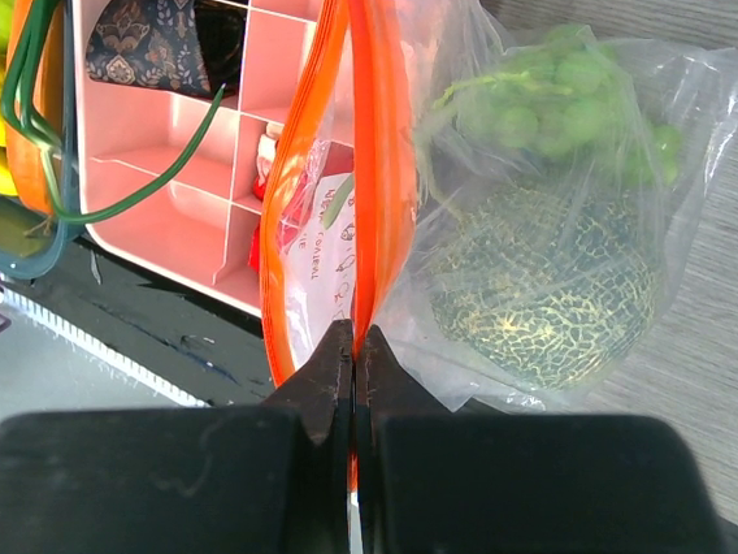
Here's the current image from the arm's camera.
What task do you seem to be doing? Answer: I seem to be handling or closing a clear zip bag with fruit in it.
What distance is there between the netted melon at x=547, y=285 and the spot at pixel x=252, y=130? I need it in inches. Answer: 8.1
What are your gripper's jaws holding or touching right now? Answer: The orange edge of a clear plastic bag
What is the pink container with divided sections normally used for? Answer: It is used to keep small items sorted in separate compartments.
